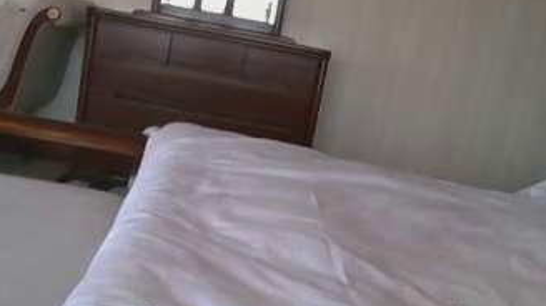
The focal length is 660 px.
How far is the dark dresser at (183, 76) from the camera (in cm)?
312.1
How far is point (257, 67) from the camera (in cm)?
311.7
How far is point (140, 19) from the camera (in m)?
3.043
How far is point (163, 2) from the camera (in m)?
3.447
